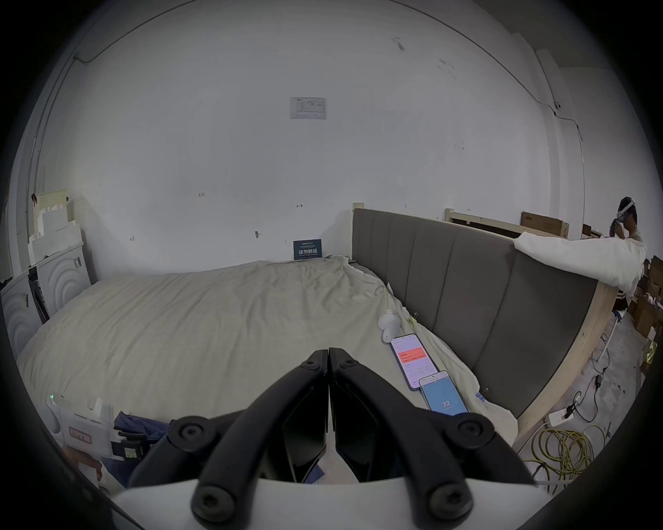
Q1. How far from the camera would you say pixel (x=470, y=167) is (cm)? Round it.
A1. 130 cm from the camera.

Q2. Could you estimate how far pixel (x=366, y=325) is from the camera (cm)? Round it.
A2. I'd say 54 cm.

Q3. Between pixel (x=242, y=243) and pixel (x=292, y=360), which is at greater depth?
A3. Pixel (x=242, y=243) is further away.

Q4. Depth to pixel (x=324, y=106), please. Use cm. Round it.
A4. I'd estimate 95 cm.

Q5. Of pixel (x=284, y=218) and pixel (x=190, y=397), which one is farther from the camera?
A5. Pixel (x=284, y=218) is further away.

Q6. Any idea how far pixel (x=242, y=243) is from pixel (x=470, y=167) (cm)? Round it.
A6. Roughly 192 cm.

Q7. How distant is pixel (x=190, y=397) from pixel (x=284, y=218) (cm)? Round it.
A7. About 102 cm.

